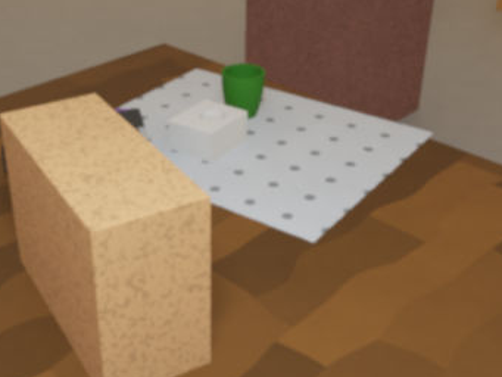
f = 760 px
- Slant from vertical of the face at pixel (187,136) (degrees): 1°
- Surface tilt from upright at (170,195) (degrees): 90°
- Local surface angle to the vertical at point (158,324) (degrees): 0°
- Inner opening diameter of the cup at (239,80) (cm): 4.8 centimetres
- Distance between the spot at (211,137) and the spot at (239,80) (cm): 11.7 centimetres
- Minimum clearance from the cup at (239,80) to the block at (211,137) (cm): 3.2 centimetres
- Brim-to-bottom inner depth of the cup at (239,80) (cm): 5.6 centimetres
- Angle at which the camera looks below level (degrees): 31°
